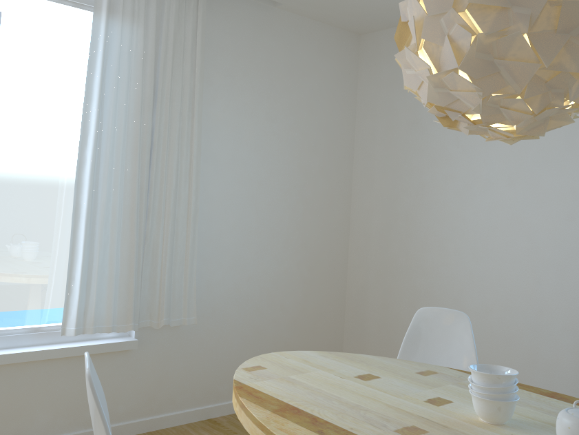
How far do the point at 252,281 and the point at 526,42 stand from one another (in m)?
2.88

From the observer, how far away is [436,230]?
13.3ft

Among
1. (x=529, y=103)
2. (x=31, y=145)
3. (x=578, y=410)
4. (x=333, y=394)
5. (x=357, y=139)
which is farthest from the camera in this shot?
(x=357, y=139)

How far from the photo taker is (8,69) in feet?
10.3

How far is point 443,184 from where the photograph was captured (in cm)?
400

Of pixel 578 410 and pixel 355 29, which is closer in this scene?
pixel 578 410

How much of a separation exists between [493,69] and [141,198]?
234 cm

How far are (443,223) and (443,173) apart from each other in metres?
0.33

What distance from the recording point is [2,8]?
308 cm

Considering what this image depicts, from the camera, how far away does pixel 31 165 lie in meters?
3.24

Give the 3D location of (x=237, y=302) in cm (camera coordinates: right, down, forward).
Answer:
(-34, 55, 403)

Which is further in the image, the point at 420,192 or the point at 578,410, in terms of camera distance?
the point at 420,192

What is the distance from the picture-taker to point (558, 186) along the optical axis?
341 cm

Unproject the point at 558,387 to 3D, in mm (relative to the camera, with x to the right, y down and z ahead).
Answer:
(1474, 927, 3402)

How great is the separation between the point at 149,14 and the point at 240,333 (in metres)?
2.07

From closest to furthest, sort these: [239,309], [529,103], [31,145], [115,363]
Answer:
[529,103] < [31,145] < [115,363] < [239,309]

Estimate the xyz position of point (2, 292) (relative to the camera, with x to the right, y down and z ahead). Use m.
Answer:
(-1.47, 0.38, 3.20)

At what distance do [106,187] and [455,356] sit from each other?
199cm

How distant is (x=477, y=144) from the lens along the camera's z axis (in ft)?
12.5

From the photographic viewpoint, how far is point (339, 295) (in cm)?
463

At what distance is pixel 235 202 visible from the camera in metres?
3.97

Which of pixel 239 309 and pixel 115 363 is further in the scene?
pixel 239 309

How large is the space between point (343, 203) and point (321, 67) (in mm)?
1026
